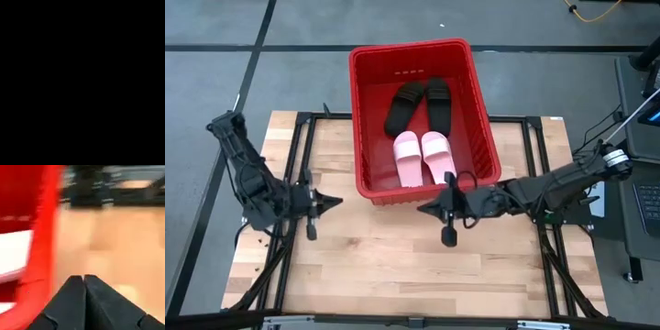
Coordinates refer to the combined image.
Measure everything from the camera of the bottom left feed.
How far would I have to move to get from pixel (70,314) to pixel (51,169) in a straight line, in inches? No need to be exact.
15
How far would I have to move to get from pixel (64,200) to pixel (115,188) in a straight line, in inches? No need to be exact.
5
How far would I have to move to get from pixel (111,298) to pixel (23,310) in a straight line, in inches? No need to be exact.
4
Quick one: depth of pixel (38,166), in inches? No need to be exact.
21
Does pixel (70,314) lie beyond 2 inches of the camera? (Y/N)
Y
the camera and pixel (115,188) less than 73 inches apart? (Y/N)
Y
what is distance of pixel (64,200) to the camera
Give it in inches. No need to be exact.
31
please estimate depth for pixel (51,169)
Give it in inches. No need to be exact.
17
